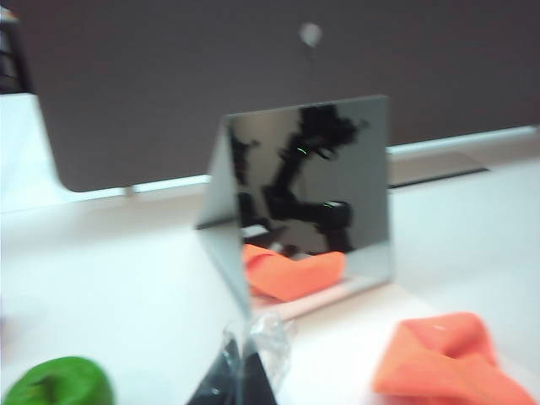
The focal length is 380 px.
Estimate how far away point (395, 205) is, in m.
0.66
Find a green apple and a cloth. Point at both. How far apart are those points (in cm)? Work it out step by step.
Green apple: at (64, 380), depth ≈ 28.4 cm
Cloth: at (280, 278), depth ≈ 41.2 cm
Difference across the image ≈ 16.8 cm
Depth difference = 41.2 - 28.4 = 12.8 cm
Total distance = √(difference across the image² + depth difference²) = √(16.8² + 12.8²) = 21.1 cm
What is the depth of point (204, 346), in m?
0.40
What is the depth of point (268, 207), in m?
0.40
